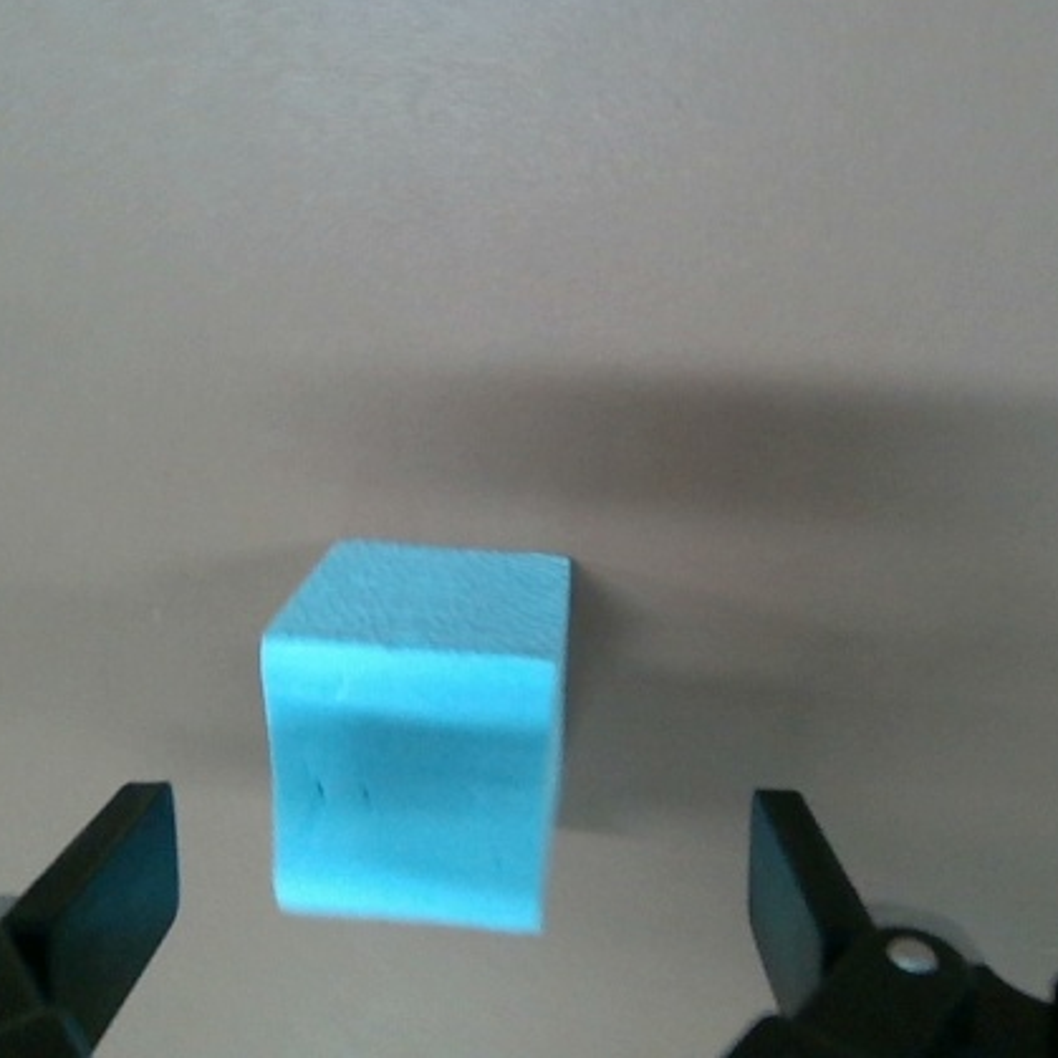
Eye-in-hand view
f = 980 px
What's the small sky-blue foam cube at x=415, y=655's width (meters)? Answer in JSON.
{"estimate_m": 0.061}

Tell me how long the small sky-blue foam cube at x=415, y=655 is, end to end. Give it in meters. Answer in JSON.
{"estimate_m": 0.086}

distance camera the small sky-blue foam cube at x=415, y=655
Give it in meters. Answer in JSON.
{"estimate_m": 0.199}

